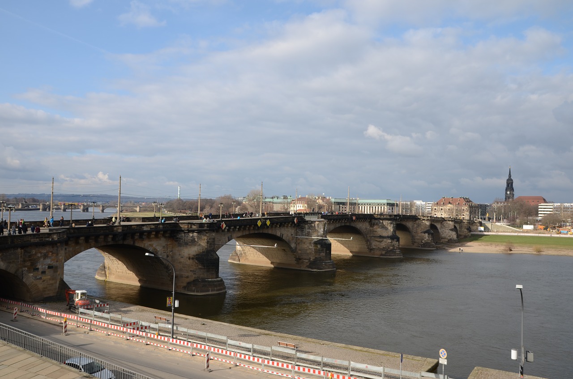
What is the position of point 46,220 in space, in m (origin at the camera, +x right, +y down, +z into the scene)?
(-20.83, 2.68, 37.41)

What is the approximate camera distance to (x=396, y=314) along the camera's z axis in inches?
1491

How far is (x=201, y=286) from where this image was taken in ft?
142

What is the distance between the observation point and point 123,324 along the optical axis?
26.7 meters

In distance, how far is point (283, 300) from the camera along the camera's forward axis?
42844 mm

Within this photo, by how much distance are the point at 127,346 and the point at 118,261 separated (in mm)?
27374

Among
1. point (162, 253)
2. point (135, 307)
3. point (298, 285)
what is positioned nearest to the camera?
point (135, 307)

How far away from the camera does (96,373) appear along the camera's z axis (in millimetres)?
16828

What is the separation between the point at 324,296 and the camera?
45.7 metres

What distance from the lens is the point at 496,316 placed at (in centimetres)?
3806

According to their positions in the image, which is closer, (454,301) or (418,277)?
(454,301)

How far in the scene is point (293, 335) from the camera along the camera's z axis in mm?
27781

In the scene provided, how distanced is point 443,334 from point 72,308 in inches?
1057

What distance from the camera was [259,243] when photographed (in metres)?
65.6

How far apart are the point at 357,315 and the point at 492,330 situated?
10598 mm

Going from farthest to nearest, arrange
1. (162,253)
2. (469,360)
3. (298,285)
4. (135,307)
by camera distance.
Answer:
1. (298,285)
2. (162,253)
3. (135,307)
4. (469,360)

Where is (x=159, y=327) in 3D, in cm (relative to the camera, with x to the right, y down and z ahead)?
(-786, 854, 2656)

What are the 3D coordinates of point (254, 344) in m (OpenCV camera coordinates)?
(-1.63, 7.91, 21.92)

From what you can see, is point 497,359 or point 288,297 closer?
point 497,359

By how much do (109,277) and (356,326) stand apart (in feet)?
98.8

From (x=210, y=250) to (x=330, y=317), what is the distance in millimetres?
14678

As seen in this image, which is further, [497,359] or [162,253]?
[162,253]

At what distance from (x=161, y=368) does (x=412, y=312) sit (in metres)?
26.3
